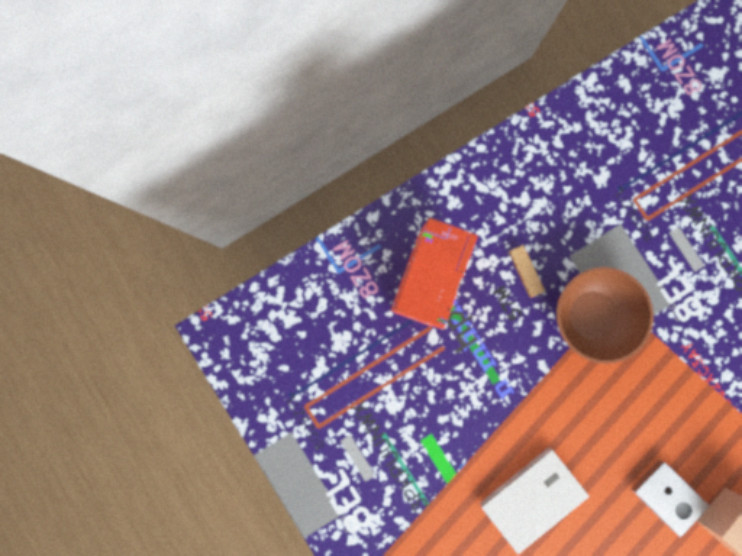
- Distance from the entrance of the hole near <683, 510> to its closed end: 8 mm
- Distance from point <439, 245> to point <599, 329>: 219 mm
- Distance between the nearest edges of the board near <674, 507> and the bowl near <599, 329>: 113 mm
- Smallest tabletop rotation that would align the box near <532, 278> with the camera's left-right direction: 65 degrees
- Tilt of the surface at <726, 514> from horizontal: 90 degrees
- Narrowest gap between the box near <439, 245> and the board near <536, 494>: 168 mm
